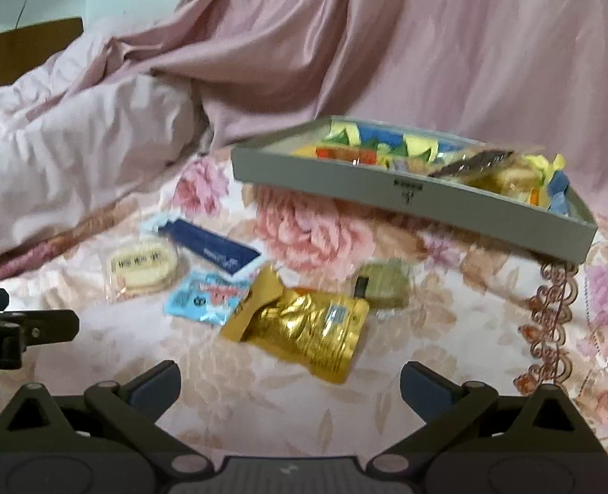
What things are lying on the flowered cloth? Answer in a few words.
Several small wrapped packets and a shallow tray
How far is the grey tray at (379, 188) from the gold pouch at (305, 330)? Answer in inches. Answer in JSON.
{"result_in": 5.2}
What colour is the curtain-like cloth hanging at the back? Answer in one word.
Pink
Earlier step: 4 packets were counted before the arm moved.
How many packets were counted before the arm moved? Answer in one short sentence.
4 packets were counted before the arm moved.
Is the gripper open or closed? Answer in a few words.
It is open.
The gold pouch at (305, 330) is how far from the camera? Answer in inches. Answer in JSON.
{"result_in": 9.0}
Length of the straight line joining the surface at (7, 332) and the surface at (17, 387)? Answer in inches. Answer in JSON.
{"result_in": 5.5}
